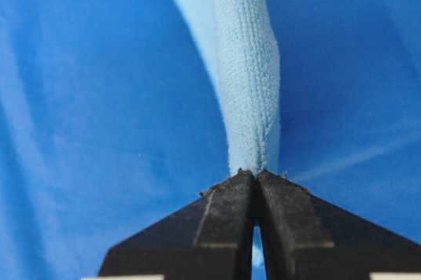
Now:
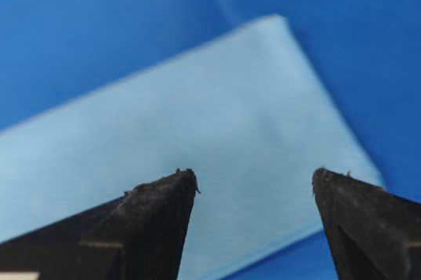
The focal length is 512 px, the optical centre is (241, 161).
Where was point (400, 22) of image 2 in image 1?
out of view
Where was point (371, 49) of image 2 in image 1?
out of view
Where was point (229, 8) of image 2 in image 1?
out of view
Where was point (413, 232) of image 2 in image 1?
on the gripper
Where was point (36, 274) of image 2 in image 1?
on the gripper
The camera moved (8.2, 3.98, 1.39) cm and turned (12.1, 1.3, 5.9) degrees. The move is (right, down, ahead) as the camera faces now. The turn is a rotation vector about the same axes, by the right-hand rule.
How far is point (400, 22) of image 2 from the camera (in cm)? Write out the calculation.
Match in image 1: out of view, so can't triangulate
Depth ≈ 36.4 cm
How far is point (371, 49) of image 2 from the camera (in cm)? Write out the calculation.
Match in image 1: out of view, so can't triangulate
Depth ≈ 35.4 cm
